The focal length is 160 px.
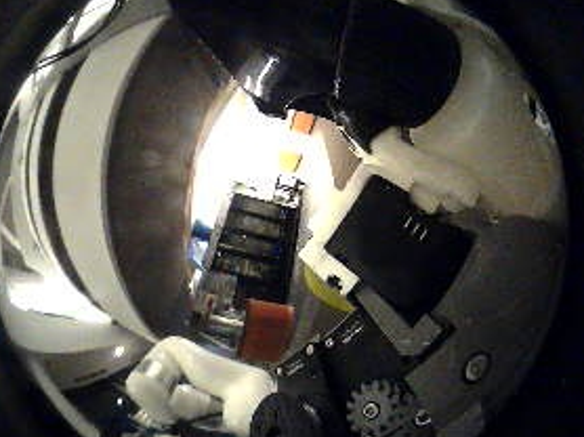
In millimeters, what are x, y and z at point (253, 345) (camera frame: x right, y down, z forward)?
(-666, 2333, 2351)

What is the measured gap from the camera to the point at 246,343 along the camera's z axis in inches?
91.02

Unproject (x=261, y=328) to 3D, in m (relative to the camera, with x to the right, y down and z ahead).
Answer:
(-0.502, 1.939, 2.399)

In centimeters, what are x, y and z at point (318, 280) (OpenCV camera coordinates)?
(14.2, 32.5, 80.3)

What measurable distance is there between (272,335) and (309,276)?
2.451m

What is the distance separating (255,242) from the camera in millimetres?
3798

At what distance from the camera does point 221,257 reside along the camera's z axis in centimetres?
350.8

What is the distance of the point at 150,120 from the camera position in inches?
41.04

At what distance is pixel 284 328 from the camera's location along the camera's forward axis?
2.538 metres

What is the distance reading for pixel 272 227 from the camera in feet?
13.211

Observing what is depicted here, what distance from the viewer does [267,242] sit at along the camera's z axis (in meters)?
3.890

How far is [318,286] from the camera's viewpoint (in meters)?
0.805

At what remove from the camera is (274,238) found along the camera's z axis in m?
3.911

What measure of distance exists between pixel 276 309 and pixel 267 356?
1049mm
